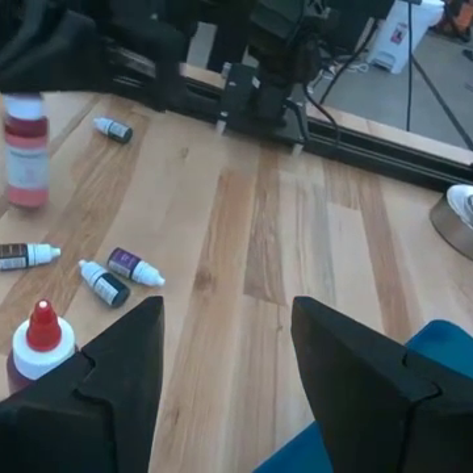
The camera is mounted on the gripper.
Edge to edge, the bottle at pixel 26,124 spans 30 mm.
